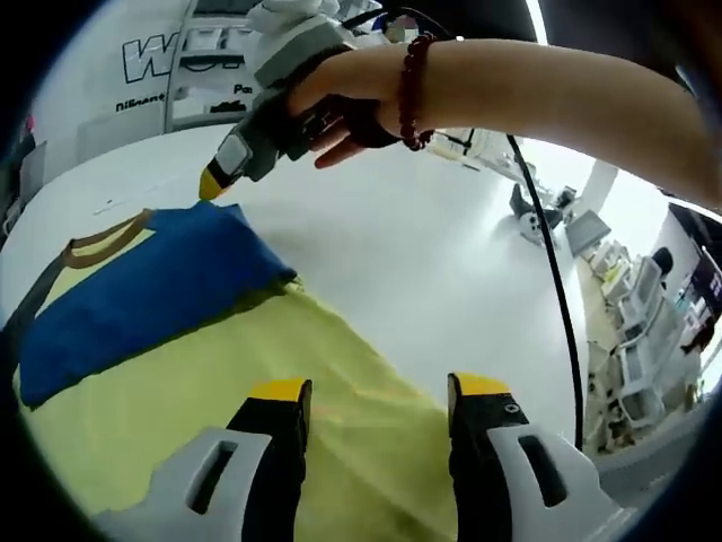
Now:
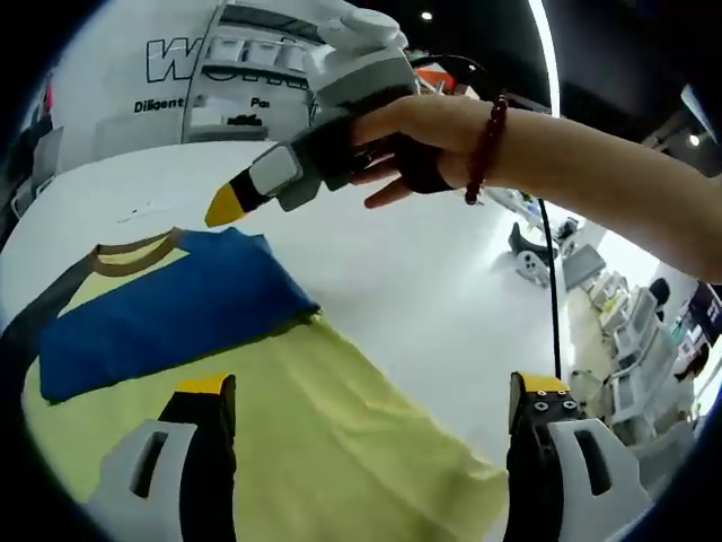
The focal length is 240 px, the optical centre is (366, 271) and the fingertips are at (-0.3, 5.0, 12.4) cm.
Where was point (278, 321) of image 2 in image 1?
[249, 291]
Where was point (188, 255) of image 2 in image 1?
[155, 234]
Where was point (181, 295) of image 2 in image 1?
[145, 275]
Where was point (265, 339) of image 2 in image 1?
[237, 314]
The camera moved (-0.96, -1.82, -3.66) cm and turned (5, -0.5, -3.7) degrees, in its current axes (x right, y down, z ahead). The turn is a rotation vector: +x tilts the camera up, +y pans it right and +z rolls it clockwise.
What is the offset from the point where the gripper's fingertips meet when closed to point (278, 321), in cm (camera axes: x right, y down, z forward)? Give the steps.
Same point in image 1: (249, 291)
Lens distortion: too large to triangulate
Depth by eye ≈ 19.1 cm
Right of the camera ≈ -7.5 cm
Down from the camera ≈ 4.2 cm
Offset = (right, down, depth) - fingertips = (-7.5, 4.2, 19.1) - (-0.3, 5.0, 12.4) = (-7.2, -0.8, 6.7) cm
Would the fingertips close on that exact spot? no
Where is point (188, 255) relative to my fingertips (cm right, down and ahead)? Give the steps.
Same point in image 1: (155, 234)
Lens distortion: too large to triangulate
Depth by eye ≈ 20.8 cm
Right of the camera ≈ -19.3 cm
Down from the camera ≈ -1.7 cm
Offset = (right, down, depth) - fingertips = (-19.3, -1.7, 20.8) - (-0.3, 5.0, 12.4) = (-19.0, -6.7, 8.4) cm
Would the fingertips close on that exact spot? no
